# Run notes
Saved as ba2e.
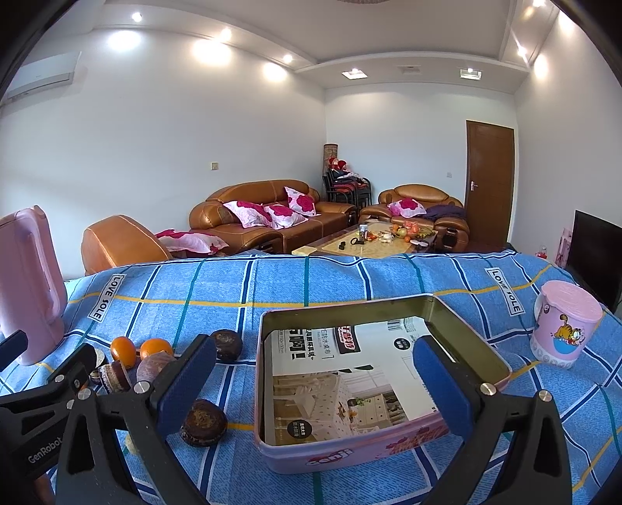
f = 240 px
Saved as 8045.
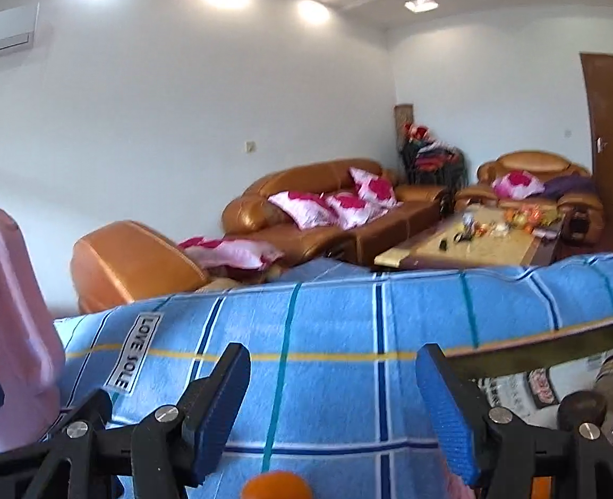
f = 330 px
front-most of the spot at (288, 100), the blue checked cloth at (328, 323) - the blue checked cloth at (328, 323)
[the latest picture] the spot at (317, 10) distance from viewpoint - 3.00 meters
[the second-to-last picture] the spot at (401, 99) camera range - 3.24 meters
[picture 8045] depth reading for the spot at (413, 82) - 3.90 meters
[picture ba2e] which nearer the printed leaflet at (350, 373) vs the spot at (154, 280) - the printed leaflet at (350, 373)
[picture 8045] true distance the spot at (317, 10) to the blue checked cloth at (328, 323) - 3.90 meters
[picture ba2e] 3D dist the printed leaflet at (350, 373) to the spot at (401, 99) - 4.57 meters
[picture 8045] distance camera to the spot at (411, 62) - 3.83 meters
